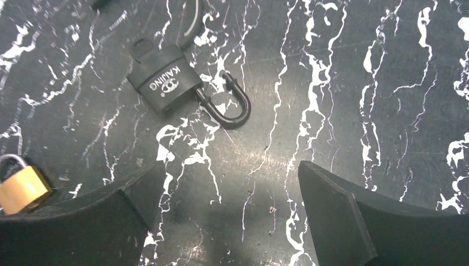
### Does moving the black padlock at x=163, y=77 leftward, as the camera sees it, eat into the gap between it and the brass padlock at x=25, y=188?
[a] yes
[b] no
a

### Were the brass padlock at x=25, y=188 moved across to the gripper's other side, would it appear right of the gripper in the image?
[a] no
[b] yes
b

